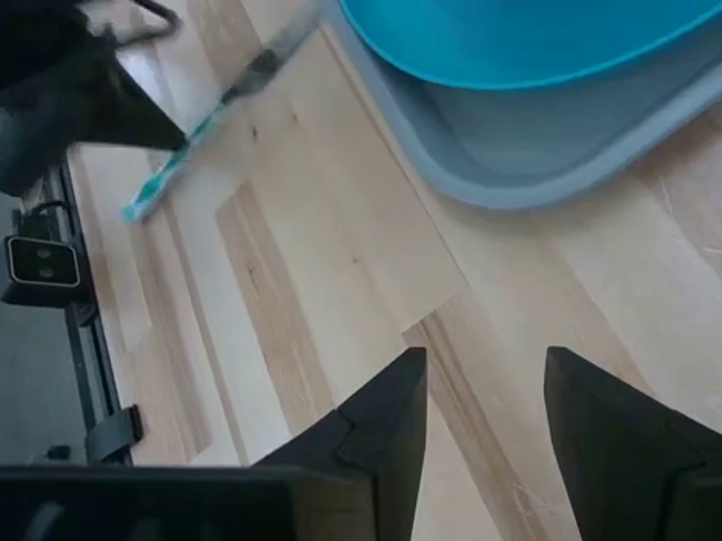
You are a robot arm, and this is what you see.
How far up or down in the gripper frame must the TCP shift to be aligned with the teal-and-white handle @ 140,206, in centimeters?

You'd move 2.8 centimeters down.

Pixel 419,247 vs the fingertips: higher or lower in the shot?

Pixel 419,247 is higher in the shot.

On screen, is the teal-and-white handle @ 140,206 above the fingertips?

Yes.

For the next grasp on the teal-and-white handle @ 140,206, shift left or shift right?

left

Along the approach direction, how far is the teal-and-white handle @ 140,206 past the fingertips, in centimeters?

Estimated 28.6 centimeters.

